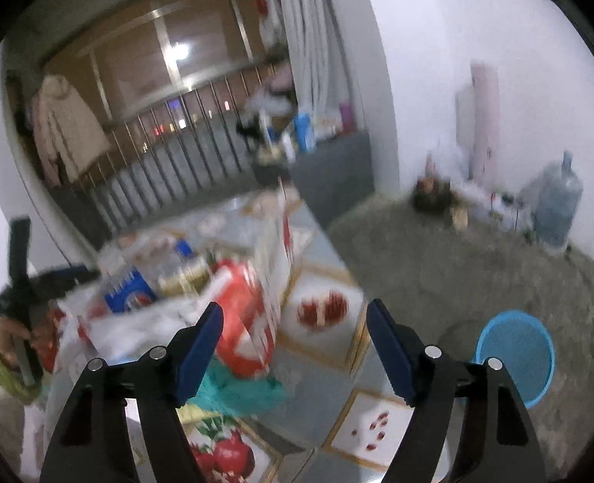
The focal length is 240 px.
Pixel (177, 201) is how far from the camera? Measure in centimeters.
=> 211.6cm
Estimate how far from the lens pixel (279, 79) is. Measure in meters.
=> 1.349m
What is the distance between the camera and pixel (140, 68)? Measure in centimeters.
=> 145.3cm
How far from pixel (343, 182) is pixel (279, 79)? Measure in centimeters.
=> 90.4cm
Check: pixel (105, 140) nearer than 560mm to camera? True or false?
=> false
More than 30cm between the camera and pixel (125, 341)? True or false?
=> false
